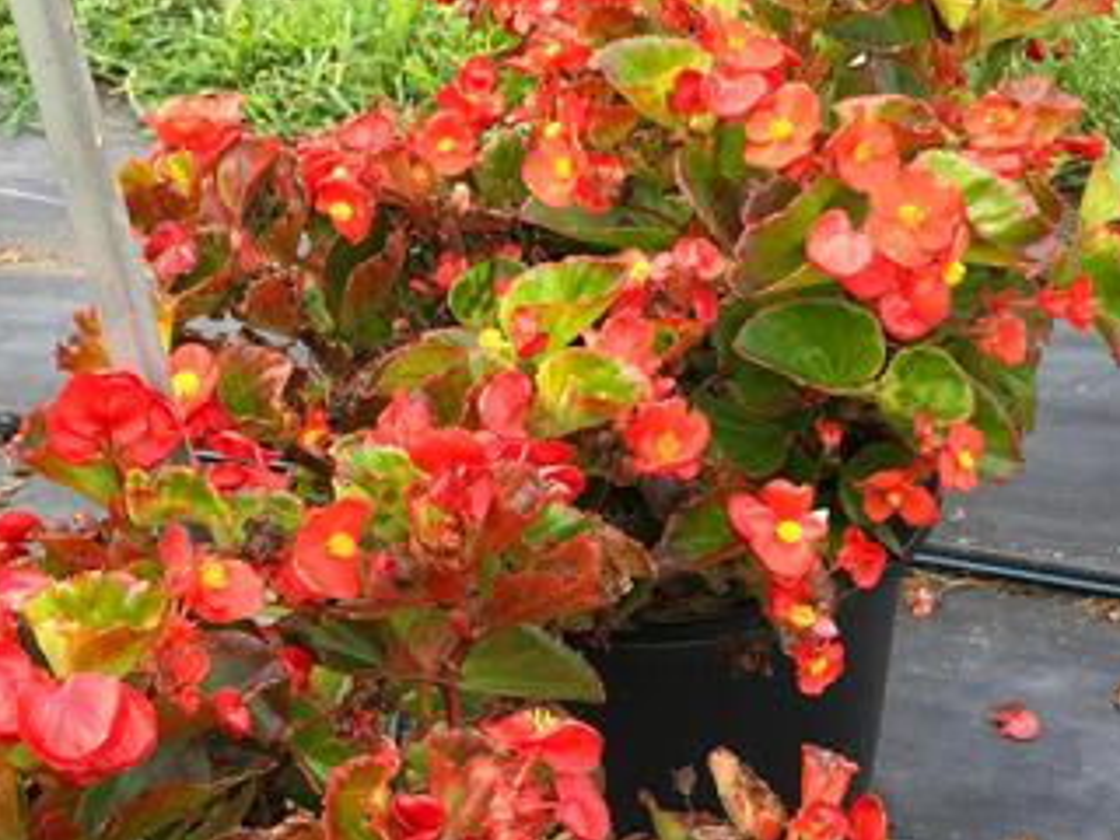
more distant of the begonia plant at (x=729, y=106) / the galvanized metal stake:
The begonia plant
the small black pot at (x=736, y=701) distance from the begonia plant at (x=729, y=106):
0.37 m
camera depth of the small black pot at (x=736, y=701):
1.96 m
